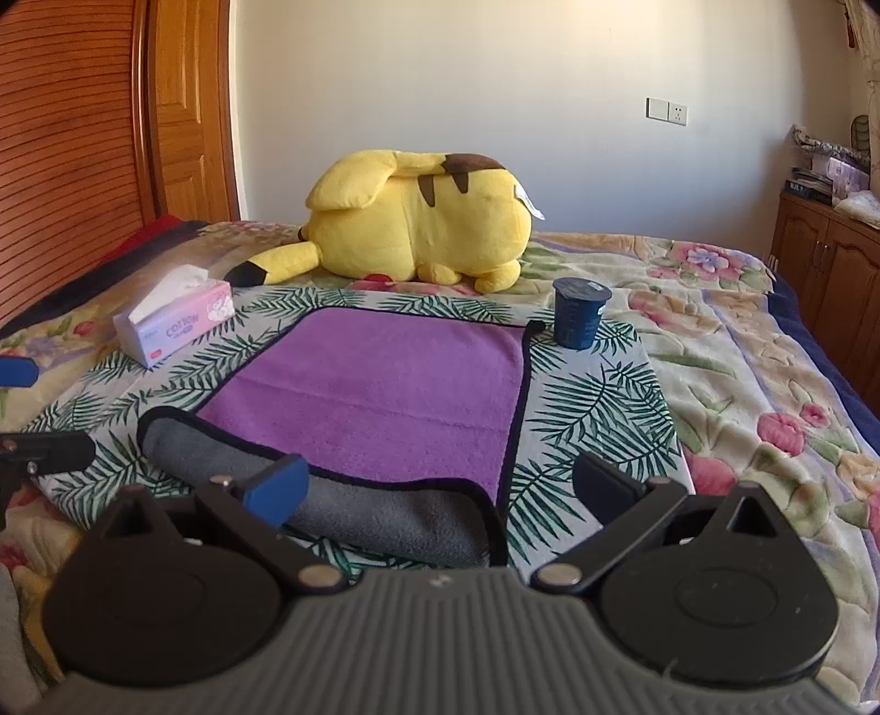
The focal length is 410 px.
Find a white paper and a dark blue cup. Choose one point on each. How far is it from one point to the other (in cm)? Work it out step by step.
White paper: at (185, 279), depth ≈ 43.8 cm
Dark blue cup: at (582, 298), depth ≈ 41.2 cm
Offset across the image ≈ 47.8 cm
Depth offset = 43.8 − 41.2 = 2.6 cm
Total distance = √(offset across the image² + depth offset²) = √(47.8² + 2.6²) = 47.9 cm
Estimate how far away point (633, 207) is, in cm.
141.0
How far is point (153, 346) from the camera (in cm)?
39.4
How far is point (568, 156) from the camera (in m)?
1.38
